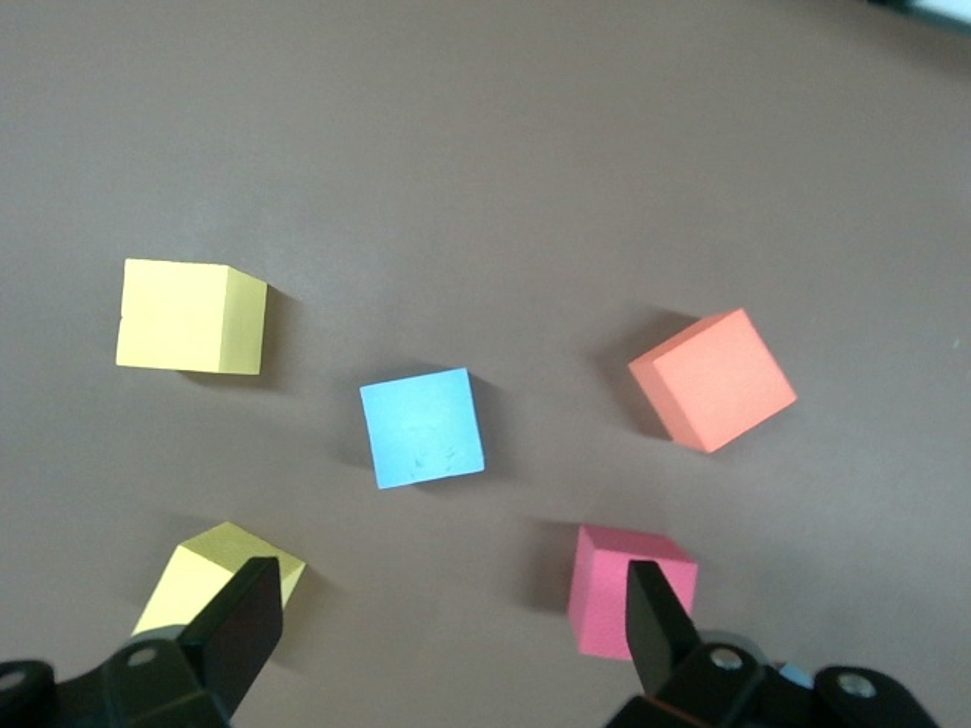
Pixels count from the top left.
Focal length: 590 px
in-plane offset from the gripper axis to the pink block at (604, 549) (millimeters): 75 right and 55 down
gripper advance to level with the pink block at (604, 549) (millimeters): 168
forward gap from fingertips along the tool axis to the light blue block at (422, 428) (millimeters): 169
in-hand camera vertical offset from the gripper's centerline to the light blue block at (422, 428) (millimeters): 15 up
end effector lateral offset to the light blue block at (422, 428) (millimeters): 28 left
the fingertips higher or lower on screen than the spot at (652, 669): higher
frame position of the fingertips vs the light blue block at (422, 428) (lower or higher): lower
